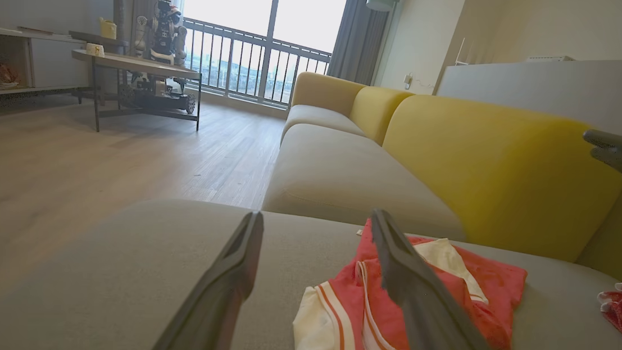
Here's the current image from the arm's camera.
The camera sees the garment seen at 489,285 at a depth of 15.5 in.
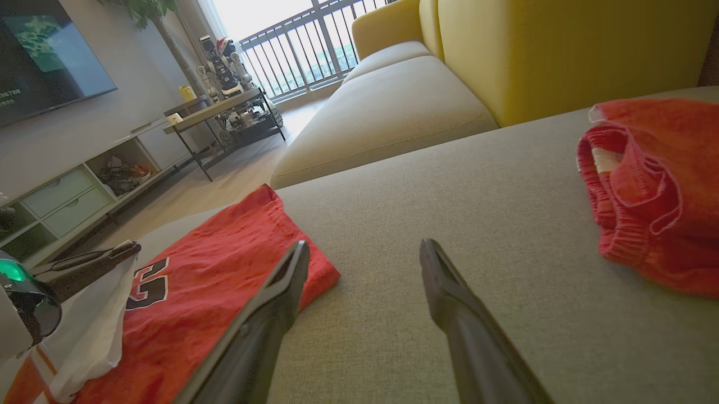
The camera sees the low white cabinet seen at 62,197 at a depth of 66.7 in.
